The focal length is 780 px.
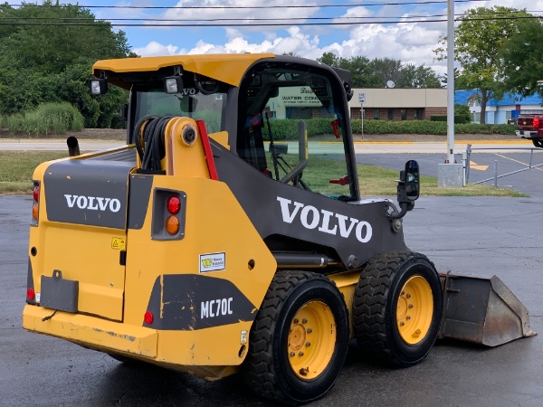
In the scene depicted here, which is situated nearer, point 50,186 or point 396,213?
point 50,186

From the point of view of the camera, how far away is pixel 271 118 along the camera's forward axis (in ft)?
17.9

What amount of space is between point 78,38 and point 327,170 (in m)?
53.3

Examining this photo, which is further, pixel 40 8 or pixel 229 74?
pixel 40 8

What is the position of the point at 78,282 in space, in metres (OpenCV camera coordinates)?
(-1.21, 0.49, 4.84)

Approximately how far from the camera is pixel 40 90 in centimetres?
4144

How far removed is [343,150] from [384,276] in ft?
3.29

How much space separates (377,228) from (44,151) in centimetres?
2392

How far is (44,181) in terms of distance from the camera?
16.5 ft

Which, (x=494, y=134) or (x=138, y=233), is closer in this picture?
(x=138, y=233)

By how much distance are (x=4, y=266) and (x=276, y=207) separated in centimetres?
604

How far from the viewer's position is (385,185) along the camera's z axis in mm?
21156

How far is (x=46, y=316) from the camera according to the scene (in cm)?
491

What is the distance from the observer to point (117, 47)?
64062mm

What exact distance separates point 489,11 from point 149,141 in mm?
55287

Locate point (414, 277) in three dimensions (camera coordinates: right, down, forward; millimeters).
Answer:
(1098, 568, 5969)

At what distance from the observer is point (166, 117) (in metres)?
4.66

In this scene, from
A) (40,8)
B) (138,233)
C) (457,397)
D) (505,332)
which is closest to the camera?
(138,233)

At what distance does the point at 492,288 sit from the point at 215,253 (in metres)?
2.88

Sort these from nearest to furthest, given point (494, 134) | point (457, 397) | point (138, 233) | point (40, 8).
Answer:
point (138, 233) → point (457, 397) → point (494, 134) → point (40, 8)

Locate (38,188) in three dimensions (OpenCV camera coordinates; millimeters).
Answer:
(-1532, -98, 5094)

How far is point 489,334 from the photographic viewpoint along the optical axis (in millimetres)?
6449

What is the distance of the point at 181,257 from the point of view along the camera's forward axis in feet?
14.5
